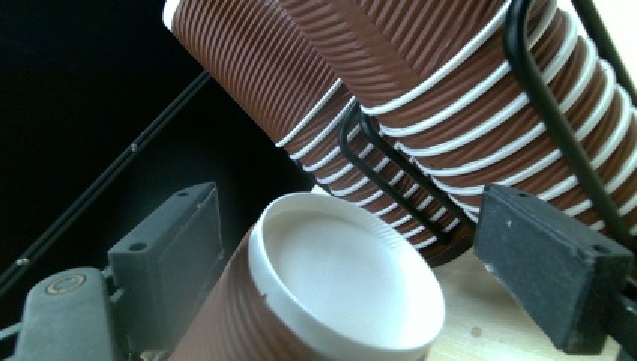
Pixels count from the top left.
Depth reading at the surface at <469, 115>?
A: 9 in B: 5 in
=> B
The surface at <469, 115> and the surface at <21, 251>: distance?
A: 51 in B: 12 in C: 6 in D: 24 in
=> A
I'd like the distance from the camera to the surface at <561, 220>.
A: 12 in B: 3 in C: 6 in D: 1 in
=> B
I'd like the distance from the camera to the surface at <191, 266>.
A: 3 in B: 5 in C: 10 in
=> A
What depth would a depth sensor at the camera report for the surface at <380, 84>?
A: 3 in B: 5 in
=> B
